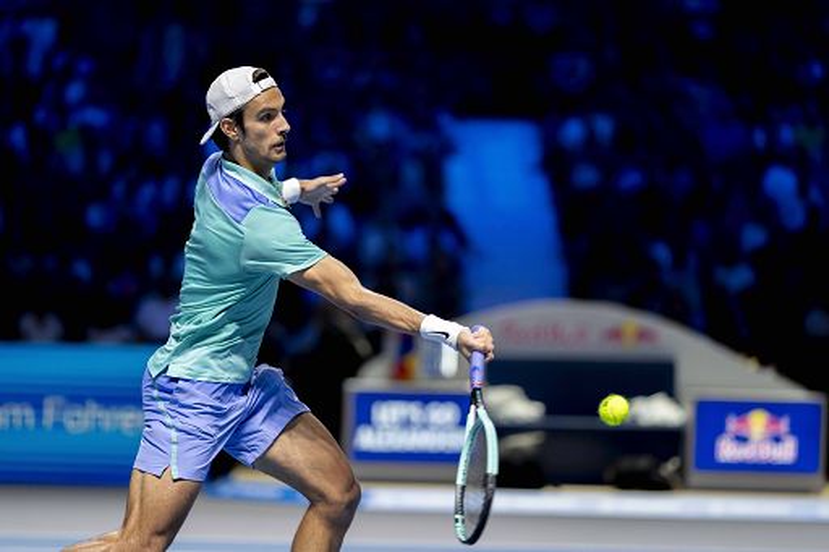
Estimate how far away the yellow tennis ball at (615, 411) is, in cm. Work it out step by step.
Edge pixels: (613, 393), (613, 426)
Physical size ≈ 11.1 cm
Apparent size = 426 − 393 = 33 px
Focal length ≈ 3480 px
Depth = focal length × physical size / apparent size = 3480 × 11.1 / 33 = 1170.5 cm
